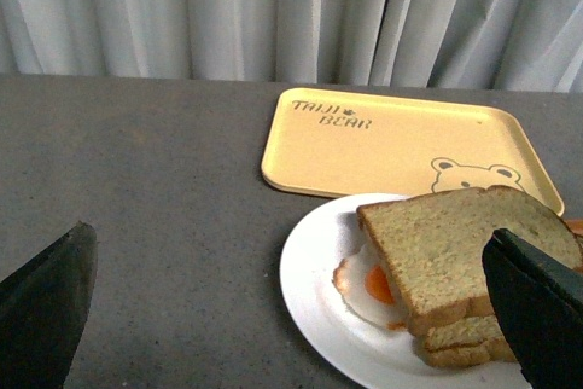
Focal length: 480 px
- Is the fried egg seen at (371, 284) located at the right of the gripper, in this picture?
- Yes.
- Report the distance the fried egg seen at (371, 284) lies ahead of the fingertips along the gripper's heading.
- 7.8 in.
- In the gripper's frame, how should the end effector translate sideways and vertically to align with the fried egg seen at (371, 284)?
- Right by 3.7 in, then down by 8.8 in.
